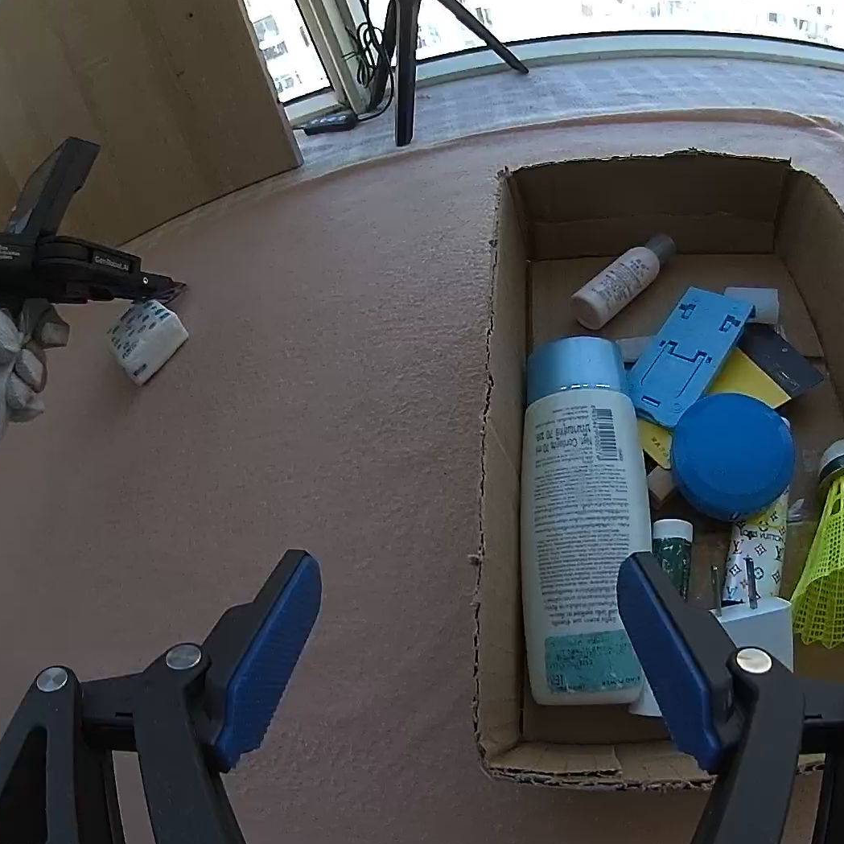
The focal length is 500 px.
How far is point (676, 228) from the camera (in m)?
0.242
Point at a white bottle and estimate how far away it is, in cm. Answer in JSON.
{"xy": [582, 512], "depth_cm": 16.4}
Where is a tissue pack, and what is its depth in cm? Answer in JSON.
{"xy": [146, 344], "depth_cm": 30.2}
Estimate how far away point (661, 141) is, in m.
0.328
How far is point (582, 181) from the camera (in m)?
0.229
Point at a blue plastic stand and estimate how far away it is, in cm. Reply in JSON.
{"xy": [690, 351], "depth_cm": 20.3}
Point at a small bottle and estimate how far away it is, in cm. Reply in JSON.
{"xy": [620, 279], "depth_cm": 22.2}
